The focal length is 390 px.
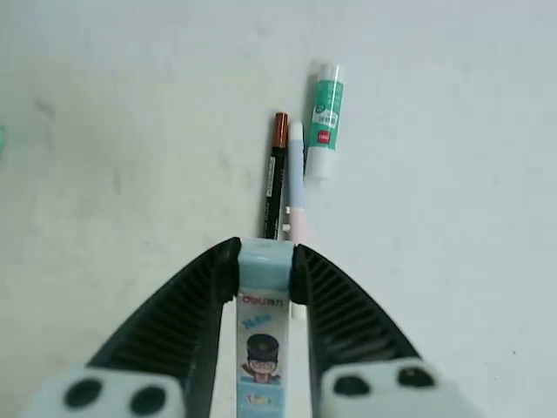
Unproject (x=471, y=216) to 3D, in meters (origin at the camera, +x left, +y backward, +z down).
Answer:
(-0.150, -0.321, 0.006)

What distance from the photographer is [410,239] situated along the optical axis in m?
0.312

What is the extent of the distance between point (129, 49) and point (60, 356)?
0.213 metres

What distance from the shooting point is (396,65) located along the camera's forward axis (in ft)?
1.026

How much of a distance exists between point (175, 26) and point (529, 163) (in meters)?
0.300

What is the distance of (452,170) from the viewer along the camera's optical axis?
0.318 m

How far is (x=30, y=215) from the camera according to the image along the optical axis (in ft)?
0.855

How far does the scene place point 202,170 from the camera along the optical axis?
11.09 inches

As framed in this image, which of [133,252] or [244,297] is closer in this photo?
[244,297]

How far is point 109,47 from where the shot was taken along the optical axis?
27.1cm

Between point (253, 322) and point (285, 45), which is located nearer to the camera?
point (253, 322)

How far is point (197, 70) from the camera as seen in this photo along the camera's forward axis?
0.282 meters

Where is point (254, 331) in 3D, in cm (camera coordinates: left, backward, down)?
(1.1, -13.5, 4.2)

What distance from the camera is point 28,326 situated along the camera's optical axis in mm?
258

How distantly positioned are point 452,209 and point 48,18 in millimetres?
326

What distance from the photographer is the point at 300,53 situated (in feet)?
0.976

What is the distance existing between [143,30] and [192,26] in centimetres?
3.4

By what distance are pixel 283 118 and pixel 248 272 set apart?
184 mm

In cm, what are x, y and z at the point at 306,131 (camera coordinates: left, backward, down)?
(-1.5, -29.7, -5.9)

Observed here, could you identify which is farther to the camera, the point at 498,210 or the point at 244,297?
the point at 498,210

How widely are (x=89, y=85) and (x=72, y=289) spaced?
0.138 metres
